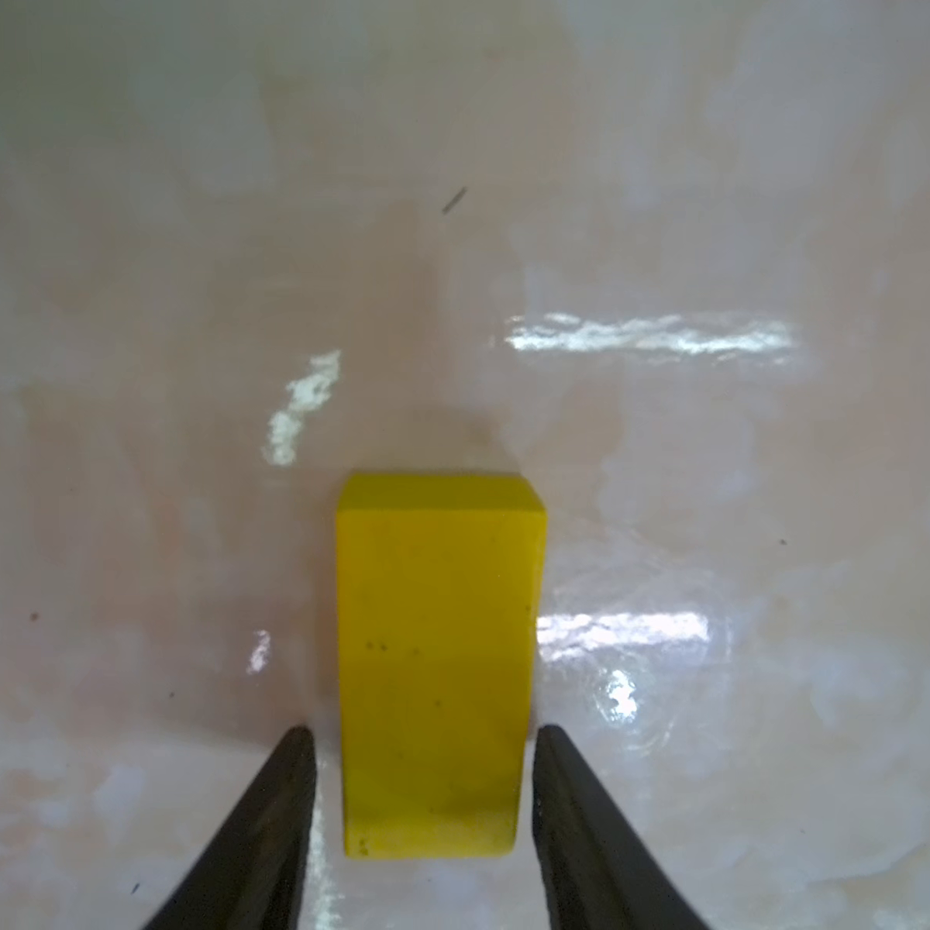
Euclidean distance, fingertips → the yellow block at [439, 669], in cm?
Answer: 2.8 centimeters in a straight line.
